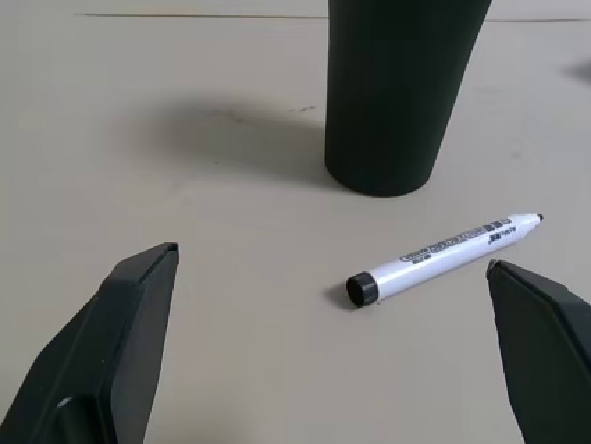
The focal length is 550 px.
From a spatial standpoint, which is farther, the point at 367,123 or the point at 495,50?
the point at 495,50

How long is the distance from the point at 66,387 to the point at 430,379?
173mm

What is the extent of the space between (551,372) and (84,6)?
57.8 cm

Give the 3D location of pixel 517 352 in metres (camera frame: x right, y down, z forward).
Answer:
(0.045, 0.027, 0.110)

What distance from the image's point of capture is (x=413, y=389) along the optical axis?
0.714ft

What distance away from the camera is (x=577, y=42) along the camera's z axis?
473 mm

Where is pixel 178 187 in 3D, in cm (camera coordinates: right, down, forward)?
(-6.9, -2.0, 32.2)

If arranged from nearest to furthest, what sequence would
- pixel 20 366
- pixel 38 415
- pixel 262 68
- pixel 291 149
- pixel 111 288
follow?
1. pixel 38 415
2. pixel 111 288
3. pixel 20 366
4. pixel 291 149
5. pixel 262 68

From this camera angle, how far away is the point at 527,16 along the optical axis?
1.687ft

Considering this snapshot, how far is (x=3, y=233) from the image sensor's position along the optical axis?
0.293m

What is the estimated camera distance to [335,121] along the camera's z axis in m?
0.296

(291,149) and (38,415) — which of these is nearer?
(38,415)

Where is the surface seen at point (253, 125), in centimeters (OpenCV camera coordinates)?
(-2.8, -6.4, 37.0)

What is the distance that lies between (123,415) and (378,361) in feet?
0.520

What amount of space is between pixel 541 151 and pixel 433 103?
0.373 feet

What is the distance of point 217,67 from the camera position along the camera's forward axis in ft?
1.448

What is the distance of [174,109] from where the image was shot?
386 mm

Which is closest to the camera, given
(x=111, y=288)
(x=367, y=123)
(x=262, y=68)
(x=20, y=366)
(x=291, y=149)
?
(x=111, y=288)

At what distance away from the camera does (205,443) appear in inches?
7.88

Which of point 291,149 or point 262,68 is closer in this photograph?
point 291,149

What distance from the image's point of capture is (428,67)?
25.6cm

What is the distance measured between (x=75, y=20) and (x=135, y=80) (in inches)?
6.24

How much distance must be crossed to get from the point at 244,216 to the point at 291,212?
0.026m
